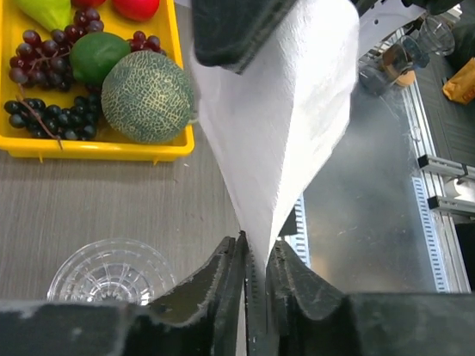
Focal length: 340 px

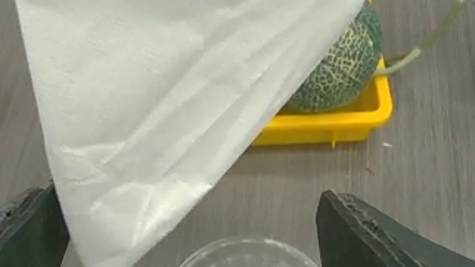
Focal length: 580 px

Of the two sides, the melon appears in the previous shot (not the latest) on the left.
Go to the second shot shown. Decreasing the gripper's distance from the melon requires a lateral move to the right.
